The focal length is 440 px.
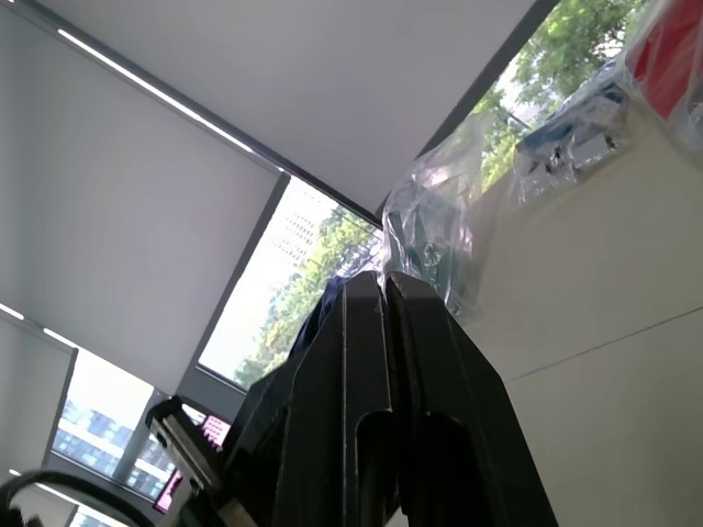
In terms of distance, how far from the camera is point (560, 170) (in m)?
0.43

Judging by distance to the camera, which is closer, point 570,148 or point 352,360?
point 352,360

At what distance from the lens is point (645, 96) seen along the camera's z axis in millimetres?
324

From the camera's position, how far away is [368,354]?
66mm

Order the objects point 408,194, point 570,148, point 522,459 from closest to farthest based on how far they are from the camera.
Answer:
point 522,459, point 570,148, point 408,194

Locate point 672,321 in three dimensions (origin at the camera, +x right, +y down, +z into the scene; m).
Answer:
(0.189, 0.033, 0.247)

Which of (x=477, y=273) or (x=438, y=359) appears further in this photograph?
(x=477, y=273)

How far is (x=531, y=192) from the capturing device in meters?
0.47

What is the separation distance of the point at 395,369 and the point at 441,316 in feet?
0.04

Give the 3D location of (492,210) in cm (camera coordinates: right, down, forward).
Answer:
(18.4, -6.7, 54.1)

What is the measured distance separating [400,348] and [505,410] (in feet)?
0.06

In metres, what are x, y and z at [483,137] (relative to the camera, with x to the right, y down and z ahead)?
(0.168, -0.153, 0.523)

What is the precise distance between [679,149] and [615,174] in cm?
7.3

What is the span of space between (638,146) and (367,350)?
40.4 centimetres

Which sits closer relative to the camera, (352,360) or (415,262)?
(352,360)

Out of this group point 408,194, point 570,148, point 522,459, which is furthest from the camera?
point 408,194

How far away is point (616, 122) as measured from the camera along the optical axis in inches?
15.05

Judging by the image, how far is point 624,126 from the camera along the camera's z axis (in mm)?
380

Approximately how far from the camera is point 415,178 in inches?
21.59

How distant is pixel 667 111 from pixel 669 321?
14.4cm

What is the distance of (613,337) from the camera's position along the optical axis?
0.925 feet

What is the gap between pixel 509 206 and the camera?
517mm

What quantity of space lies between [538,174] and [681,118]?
0.619ft
